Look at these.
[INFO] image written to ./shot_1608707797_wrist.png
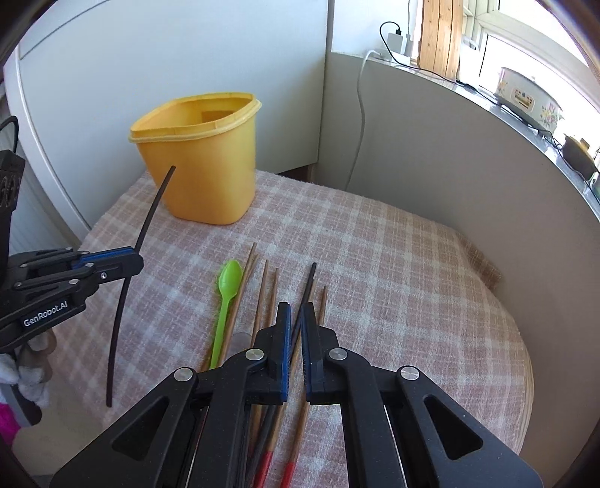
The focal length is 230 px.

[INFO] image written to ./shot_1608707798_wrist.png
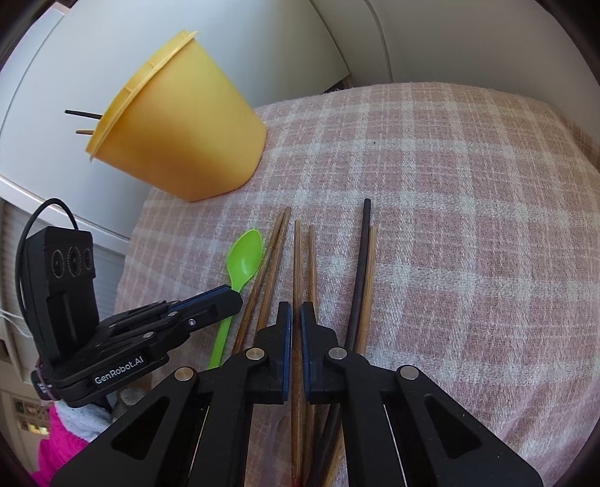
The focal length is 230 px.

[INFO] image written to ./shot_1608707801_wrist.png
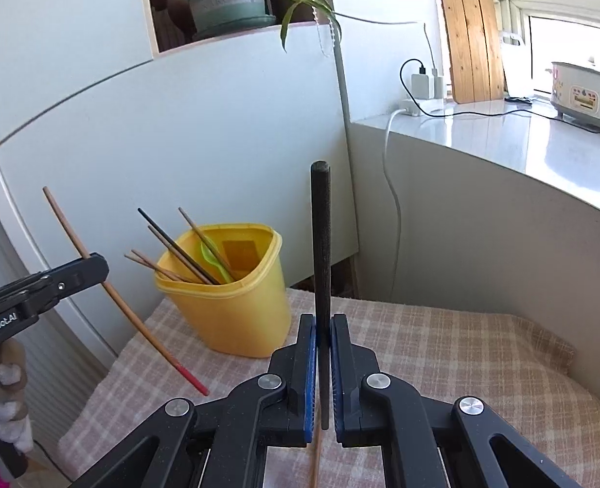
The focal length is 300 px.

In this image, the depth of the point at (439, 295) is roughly forty-eight centimetres.
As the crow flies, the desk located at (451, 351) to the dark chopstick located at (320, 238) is thirty-one centimetres.
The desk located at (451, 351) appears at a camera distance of thirty-one centimetres.
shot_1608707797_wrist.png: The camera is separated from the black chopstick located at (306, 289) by twenty-three centimetres.
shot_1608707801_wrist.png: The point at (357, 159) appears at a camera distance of fifty-six centimetres.
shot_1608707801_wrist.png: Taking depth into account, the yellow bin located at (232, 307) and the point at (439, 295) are thirty-seven centimetres apart.
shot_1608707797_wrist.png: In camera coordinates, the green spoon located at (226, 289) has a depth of twenty-two centimetres.
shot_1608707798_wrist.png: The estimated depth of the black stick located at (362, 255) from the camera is thirteen centimetres.
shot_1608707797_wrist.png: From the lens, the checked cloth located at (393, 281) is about twenty-four centimetres away.
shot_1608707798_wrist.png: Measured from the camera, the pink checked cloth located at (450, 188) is twelve centimetres away.
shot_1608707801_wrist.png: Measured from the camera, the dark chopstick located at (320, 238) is nine centimetres away.
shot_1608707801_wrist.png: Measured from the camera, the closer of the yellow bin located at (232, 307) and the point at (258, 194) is the yellow bin located at (232, 307).
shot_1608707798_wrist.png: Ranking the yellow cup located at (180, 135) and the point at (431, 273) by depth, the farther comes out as the yellow cup located at (180, 135).
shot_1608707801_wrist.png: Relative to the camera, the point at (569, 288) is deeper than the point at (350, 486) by three centimetres.
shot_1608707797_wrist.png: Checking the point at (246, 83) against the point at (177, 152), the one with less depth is the point at (177, 152).
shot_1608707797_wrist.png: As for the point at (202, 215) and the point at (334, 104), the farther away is the point at (334, 104).
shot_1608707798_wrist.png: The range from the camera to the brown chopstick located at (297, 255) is fifteen centimetres.
